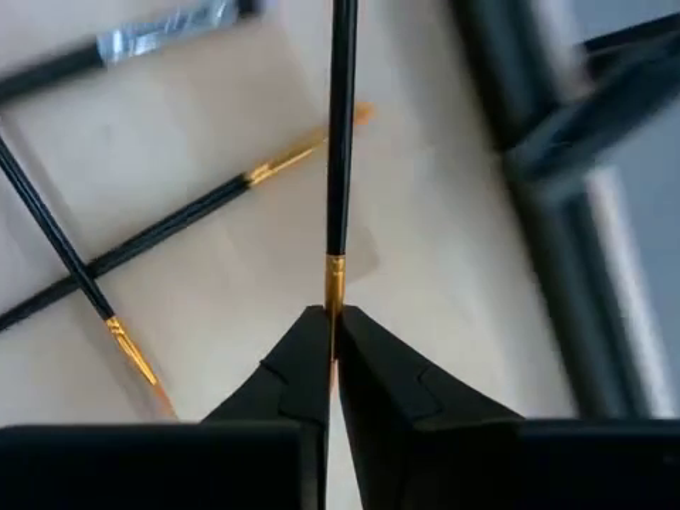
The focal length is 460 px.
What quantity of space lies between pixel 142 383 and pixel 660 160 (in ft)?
0.68

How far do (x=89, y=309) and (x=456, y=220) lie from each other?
12.9cm

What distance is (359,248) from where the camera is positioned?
0.532 ft

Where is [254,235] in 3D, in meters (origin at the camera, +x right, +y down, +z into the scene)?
(-0.029, -0.006, 0.151)

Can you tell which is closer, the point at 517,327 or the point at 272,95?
the point at 272,95

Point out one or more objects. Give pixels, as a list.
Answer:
- thin black brush [339, 135]

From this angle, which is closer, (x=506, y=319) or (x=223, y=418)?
(x=223, y=418)

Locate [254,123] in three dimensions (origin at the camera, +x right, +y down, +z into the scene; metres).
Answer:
(-0.028, -0.042, 0.145)

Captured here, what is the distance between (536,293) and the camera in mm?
183

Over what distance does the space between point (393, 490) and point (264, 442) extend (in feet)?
0.13

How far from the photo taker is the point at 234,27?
0.453 ft

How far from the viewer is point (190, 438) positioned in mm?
34

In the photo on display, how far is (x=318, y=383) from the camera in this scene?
0.07 m

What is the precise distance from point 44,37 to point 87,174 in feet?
0.13

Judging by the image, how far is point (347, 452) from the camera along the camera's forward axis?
176 mm

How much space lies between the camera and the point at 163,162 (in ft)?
0.46

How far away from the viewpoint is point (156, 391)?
0.495ft

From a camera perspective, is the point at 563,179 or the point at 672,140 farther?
the point at 672,140
